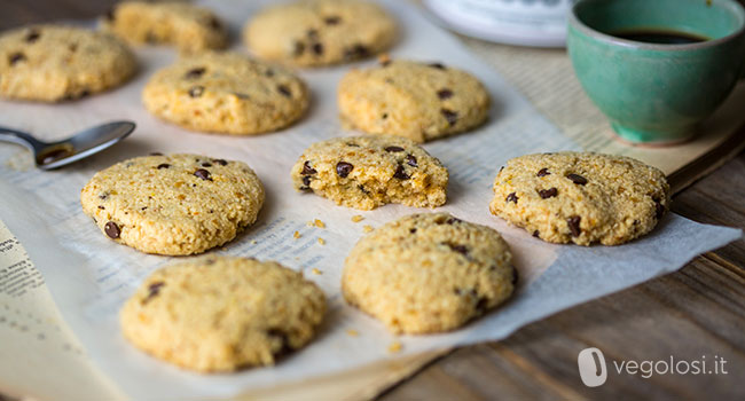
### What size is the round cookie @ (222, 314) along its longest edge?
7.3 cm.

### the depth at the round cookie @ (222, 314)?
38.9 cm.

